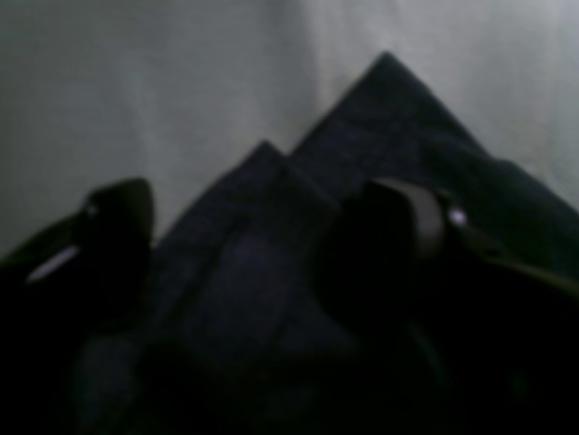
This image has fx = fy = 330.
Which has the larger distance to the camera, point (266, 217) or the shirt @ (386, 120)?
the shirt @ (386, 120)
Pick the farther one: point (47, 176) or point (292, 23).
point (292, 23)
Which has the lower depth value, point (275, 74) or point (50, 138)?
point (50, 138)
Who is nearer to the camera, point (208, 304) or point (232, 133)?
point (208, 304)
